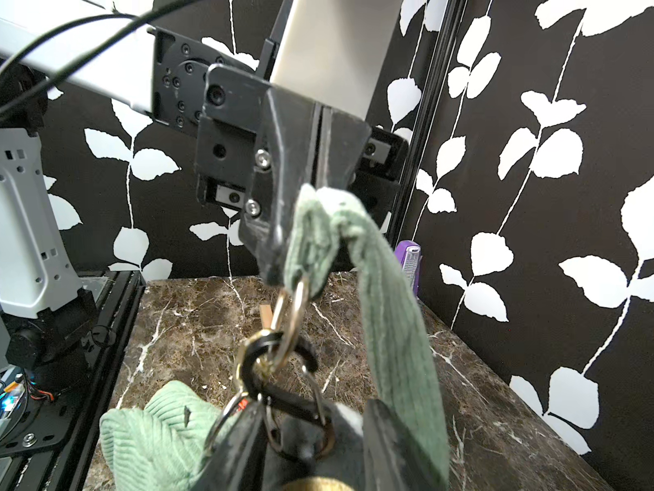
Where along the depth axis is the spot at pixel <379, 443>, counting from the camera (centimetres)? About 7.1 centimetres
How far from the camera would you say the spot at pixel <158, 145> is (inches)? About 23.2 inches
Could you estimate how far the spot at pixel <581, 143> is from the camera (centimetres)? About 46.7 centimetres
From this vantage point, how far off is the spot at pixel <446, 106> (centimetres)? About 71.2 centimetres
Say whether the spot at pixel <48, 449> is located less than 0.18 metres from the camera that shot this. No
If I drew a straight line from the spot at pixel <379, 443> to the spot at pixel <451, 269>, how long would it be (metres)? About 0.691 metres
